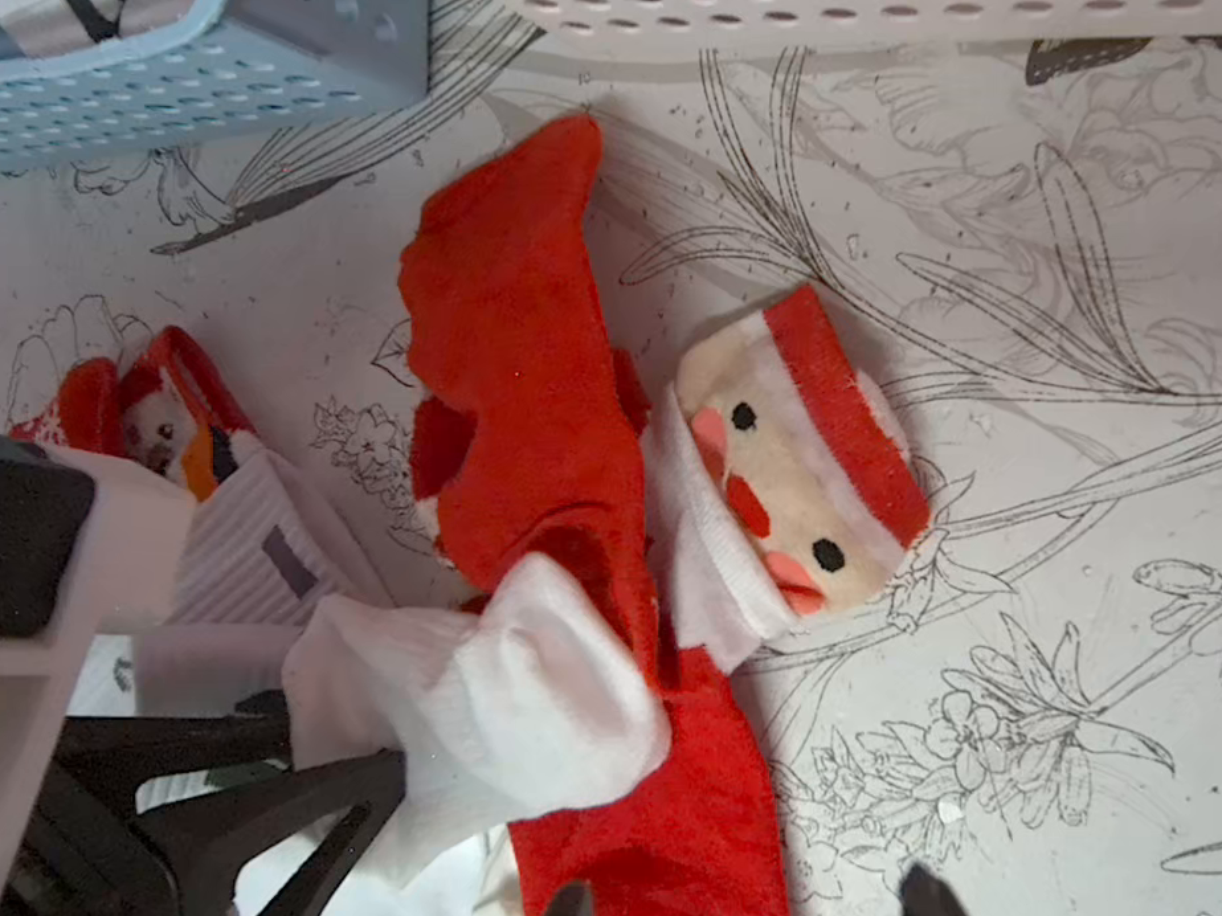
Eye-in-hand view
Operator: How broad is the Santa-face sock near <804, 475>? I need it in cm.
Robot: Roughly 6.5 centimeters.
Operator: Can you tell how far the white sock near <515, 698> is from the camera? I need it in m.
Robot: Roughly 0.222 meters from the viewpoint.
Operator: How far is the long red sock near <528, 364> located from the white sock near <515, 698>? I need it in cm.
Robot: Just about 7.7 centimeters.
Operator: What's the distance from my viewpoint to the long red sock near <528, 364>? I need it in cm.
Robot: It's roughly 22.2 centimeters from the lens.
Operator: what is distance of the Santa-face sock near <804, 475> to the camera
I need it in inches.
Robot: 8.5 inches, roughly.
